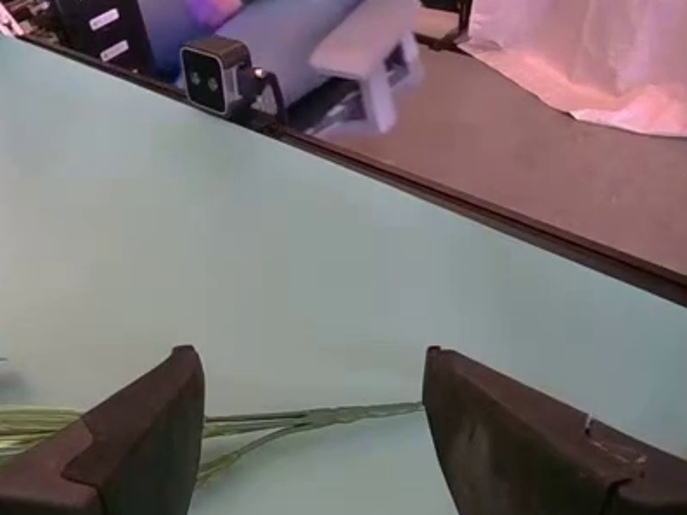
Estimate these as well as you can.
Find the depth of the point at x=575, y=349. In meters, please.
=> 0.255
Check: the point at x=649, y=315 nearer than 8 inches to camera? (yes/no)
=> No
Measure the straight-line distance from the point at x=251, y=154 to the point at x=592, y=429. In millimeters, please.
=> 315
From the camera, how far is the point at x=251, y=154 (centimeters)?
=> 36.3
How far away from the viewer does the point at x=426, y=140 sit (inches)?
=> 58.7
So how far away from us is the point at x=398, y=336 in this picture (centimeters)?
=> 26.1
